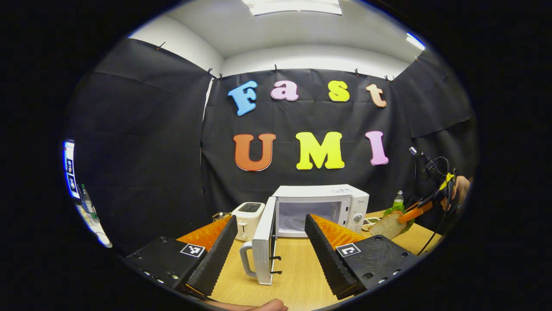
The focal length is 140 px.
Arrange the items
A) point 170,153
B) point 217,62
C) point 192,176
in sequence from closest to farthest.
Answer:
point 170,153
point 192,176
point 217,62

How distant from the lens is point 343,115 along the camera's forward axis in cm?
88.8

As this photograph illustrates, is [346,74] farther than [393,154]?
Yes

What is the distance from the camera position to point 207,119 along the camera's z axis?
965 millimetres

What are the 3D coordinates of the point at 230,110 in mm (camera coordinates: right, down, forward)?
(-349, -416, 979)

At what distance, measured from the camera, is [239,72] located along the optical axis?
1058 millimetres

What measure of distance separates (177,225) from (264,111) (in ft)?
3.651

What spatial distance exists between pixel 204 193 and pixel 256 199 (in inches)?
15.96

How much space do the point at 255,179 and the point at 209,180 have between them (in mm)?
356

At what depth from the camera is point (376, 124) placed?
2.684 ft

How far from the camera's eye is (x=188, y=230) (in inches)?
27.83

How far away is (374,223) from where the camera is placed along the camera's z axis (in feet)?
1.615

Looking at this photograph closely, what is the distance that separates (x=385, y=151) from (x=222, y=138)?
1216 millimetres

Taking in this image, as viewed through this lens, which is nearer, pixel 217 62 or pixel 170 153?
pixel 170 153

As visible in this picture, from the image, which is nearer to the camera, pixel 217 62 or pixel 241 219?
pixel 241 219

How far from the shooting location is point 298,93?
942mm

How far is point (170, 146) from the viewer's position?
27.38 inches

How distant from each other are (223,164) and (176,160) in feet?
1.114

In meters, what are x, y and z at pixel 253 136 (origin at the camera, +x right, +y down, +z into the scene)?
(-0.150, -0.164, 0.943)

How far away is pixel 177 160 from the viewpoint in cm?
74.3

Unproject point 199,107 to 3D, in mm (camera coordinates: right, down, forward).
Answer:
(-595, -444, 908)

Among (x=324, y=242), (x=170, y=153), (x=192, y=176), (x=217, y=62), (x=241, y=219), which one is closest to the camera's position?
(x=324, y=242)

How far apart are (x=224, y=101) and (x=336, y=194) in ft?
3.520
